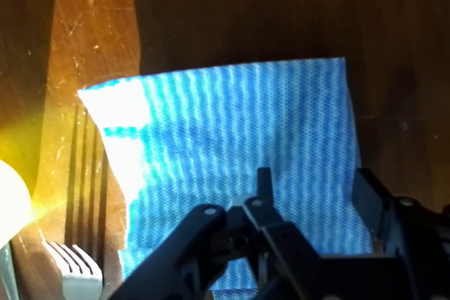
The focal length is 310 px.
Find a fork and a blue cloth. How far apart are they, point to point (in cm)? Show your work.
Fork: pixel (82, 275), depth ≈ 20.8 cm
Blue cloth: pixel (239, 125), depth ≈ 16.4 cm
Gap across the image ≈ 14.7 cm
Depth gap = 20.8 - 16.4 = 4.4 cm
Straight-line distance = sqrt(gap across the image^2 + depth gap^2) = sqrt(14.7^2 + 4.4^2) = 15.3 cm
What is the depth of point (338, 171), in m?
0.172
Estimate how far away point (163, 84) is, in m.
0.157
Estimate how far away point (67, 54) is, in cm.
16.6
